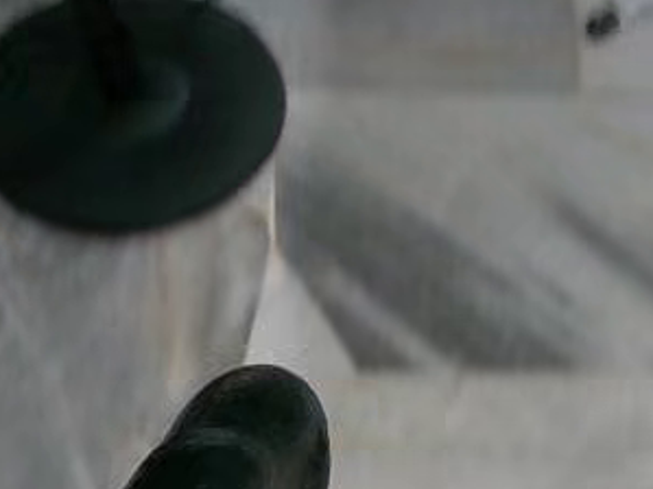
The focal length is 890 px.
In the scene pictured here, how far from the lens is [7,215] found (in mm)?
877

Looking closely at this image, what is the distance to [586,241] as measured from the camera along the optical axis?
0.826 meters

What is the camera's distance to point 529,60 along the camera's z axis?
3.091 ft

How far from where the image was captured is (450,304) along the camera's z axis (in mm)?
799

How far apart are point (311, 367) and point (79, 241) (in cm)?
24.9

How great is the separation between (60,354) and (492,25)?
54.9 centimetres

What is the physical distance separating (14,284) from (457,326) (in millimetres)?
396

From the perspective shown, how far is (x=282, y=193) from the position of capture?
870 mm

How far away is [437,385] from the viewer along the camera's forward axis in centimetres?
75.8

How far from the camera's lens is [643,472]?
27.74 inches

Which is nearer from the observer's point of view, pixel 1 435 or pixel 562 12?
pixel 1 435

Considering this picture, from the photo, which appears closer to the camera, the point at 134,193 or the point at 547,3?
the point at 134,193

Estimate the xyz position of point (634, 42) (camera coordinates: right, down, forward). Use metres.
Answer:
(0.331, -0.218, 0.951)

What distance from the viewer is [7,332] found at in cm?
81.6

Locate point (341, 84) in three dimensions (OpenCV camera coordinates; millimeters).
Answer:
(18, -161, 933)

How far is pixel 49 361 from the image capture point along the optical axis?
79.8 centimetres

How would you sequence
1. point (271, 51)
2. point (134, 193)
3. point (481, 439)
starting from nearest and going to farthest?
point (481, 439), point (134, 193), point (271, 51)

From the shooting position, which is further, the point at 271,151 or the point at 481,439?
the point at 271,151

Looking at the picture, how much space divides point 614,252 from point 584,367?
12.5 centimetres

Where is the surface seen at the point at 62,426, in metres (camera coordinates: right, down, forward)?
(-0.217, 0.152, 0.765)

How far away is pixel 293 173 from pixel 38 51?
27.7 centimetres

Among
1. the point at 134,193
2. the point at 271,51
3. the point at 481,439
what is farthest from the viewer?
the point at 271,51

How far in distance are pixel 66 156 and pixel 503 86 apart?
0.429m
